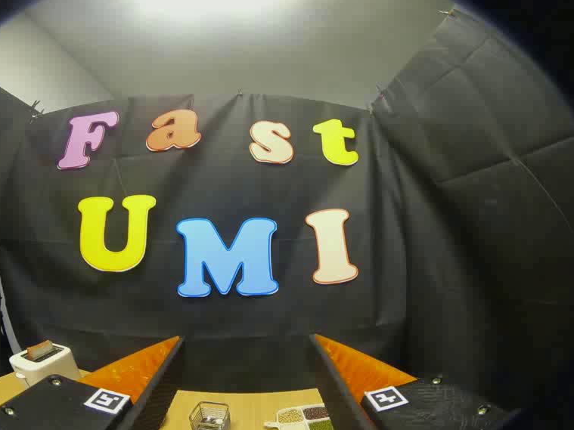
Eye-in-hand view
Compute the depth of the spot at pixel (210, 310) in camera coordinates. Answer in millimetres.
Answer: Around 717 millimetres
what depth is the spot at pixel (439, 125) at
Answer in millimetres.
Answer: Around 694 millimetres
For this image, determine the depth of the spot at pixel (147, 322). Answer in millimetres.
Answer: Around 652 millimetres
closest to cam between the spot at pixel (119, 344) and the spot at pixel (401, 112)?
Answer: The spot at pixel (119, 344)
Judging from the image, how far is the spot at pixel (147, 322) from the spot at pixel (210, 310), in millimetres?
Answer: Around 228 millimetres
From where this photo was taken, how far away is the spot at pixel (419, 383), in millimetres?
Answer: Around 68 millimetres
